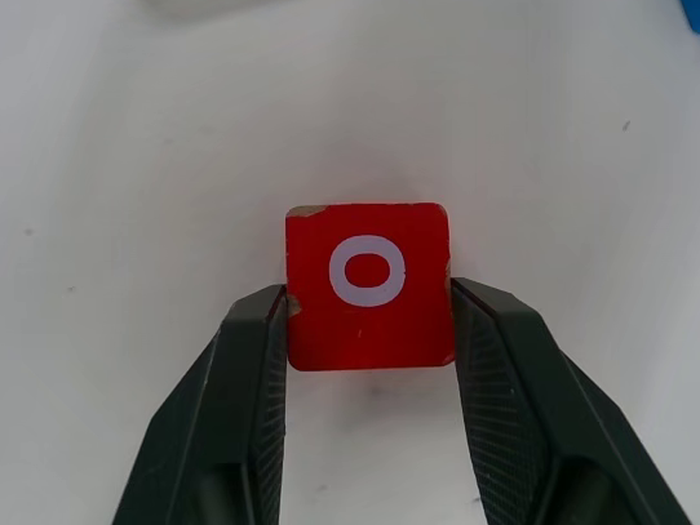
Which is nearer in depth, the spot at pixel x=322, y=156 or the spot at pixel x=528, y=414?
A. the spot at pixel x=528, y=414
B. the spot at pixel x=322, y=156
-> A
Distance of the spot at pixel x=320, y=183 relative to the spot at pixel x=658, y=32?
A. 4.3 centimetres
B. 8.5 centimetres
-> B
Is it the case that the spot at pixel x=248, y=378 lies farther from the camera than the spot at pixel x=658, y=32?
A. Yes
B. No
-> B
Could you estimate how far the spot at pixel x=239, y=341 is from the camera?
A. 16.3 centimetres
B. 7.4 centimetres
-> B
How far from the spot at pixel x=528, y=414 is the spot at pixel x=322, y=156?
A. 7.0 centimetres
B. 3.3 centimetres
C. 14.9 centimetres
D. 31.7 centimetres
-> A
From where this photo was taken, how far away is the spot at pixel x=320, y=183?
A. 47.2 centimetres
B. 11.2 centimetres
C. 23.0 centimetres
-> B
